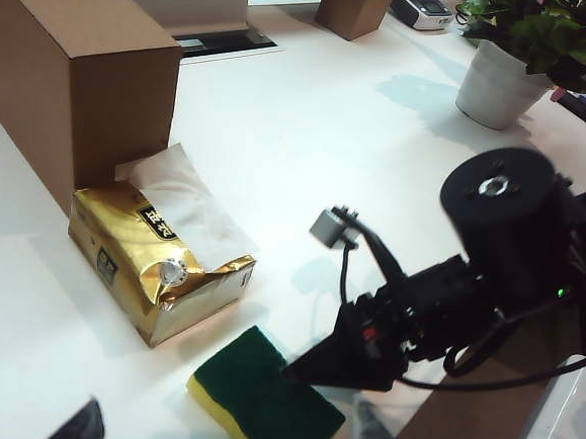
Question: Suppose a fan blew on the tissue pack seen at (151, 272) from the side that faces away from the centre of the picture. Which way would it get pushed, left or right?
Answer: right

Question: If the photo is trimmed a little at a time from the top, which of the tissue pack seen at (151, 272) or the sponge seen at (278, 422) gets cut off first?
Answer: the tissue pack

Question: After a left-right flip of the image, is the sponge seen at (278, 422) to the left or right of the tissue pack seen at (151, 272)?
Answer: left

